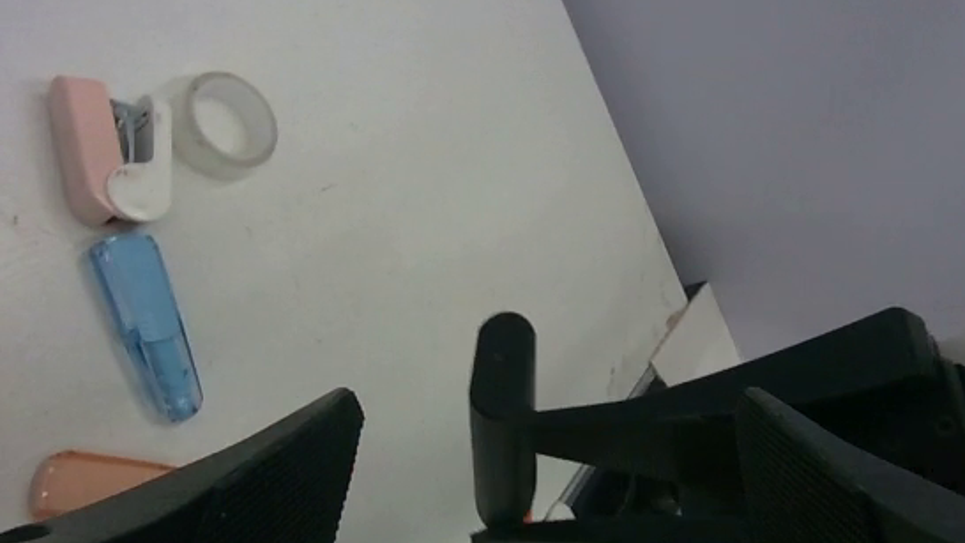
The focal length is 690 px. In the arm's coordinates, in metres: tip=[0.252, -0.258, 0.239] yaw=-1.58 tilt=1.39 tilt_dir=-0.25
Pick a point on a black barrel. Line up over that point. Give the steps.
Black barrel: pixel (501, 418)
Where the gripper would land: (87, 520)
Error right in the image ≈ 0.024 m
Error up in the image ≈ 0.014 m
Image right, in the arm's axes = (cos(yaw), sin(yaw)) = (cos(-1.58), sin(-1.58)) = (-0.009, -1.000)
Image up, in the arm's axes = (-sin(yaw), cos(yaw)) = (1.000, -0.009)
Move = error right * image right + error up * image up = 0.024 * (-0.009, -1.000) + 0.014 * (1.000, -0.009) = (0.014, -0.024) m
Target = tip + move = (0.252, -0.258) + (0.014, -0.024) = (0.266, -0.282) m
Length of the move = sqrt(0.014^2 + (-0.024)^2) = 0.028 m
Lined up before moving (within 0.02 m)? 0.028 >= 0.02, so no
